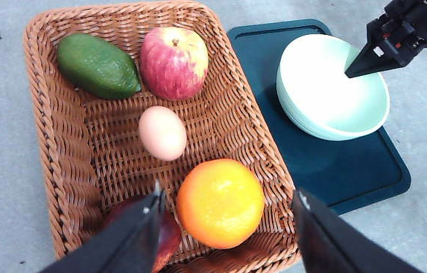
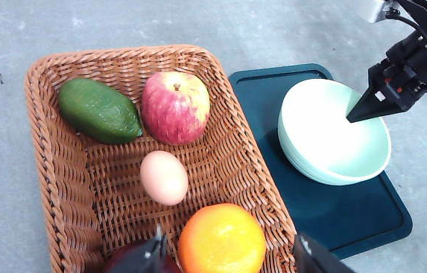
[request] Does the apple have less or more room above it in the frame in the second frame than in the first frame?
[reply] more
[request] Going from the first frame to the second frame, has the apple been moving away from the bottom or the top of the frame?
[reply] the top
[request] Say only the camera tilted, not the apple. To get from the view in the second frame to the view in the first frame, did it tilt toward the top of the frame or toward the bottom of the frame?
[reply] toward the bottom of the frame
